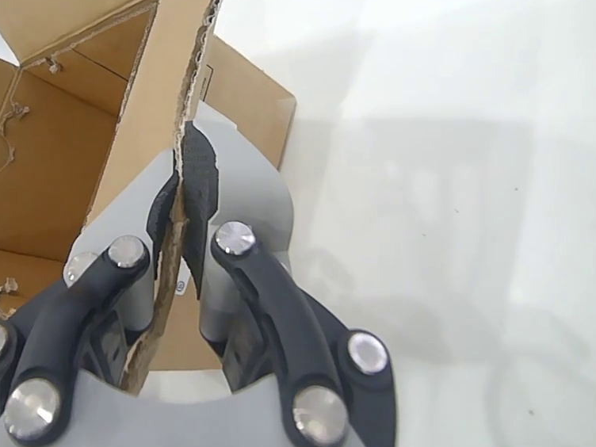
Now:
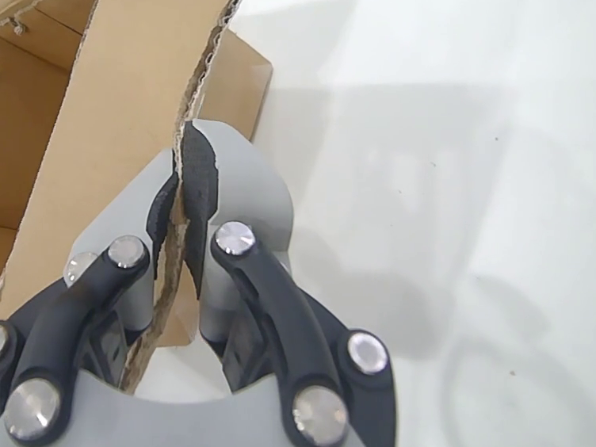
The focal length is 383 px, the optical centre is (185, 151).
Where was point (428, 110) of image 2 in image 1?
[446, 144]
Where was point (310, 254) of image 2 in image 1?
[334, 278]
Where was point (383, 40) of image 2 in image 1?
[403, 76]
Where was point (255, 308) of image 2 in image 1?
on the gripper
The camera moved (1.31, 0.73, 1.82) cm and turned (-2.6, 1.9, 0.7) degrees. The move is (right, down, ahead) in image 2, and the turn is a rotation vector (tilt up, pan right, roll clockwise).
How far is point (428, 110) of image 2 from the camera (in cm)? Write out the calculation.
Same point in image 1: (446, 144)
Lens distortion: too large to triangulate
Estimated depth ~ 21.5 cm
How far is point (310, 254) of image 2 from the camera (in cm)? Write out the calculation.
Same point in image 1: (334, 278)
Lens distortion: small
Corrected for the turn = (334, 278) rotated by (2.6, -1.9, -0.7) degrees = (319, 256)
Disparity in x = 319 - 310 = 9 px, too small to triangulate
Estimated depth ~ 24.2 cm
